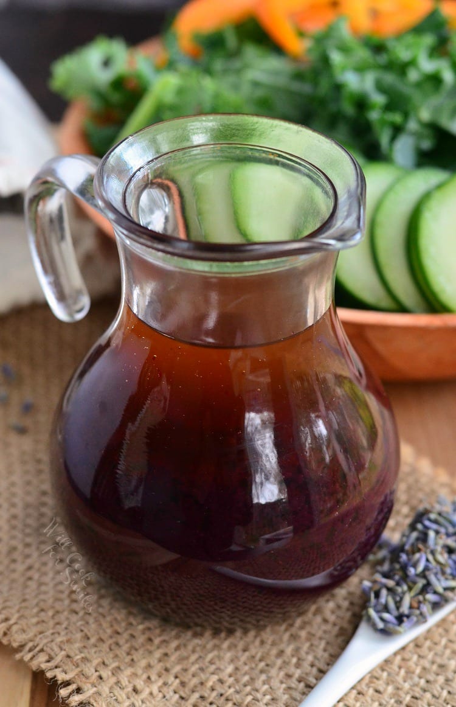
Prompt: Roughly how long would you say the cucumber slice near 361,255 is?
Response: 46 millimetres.

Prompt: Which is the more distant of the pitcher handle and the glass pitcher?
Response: The pitcher handle.

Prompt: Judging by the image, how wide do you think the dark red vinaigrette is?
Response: 78 millimetres.

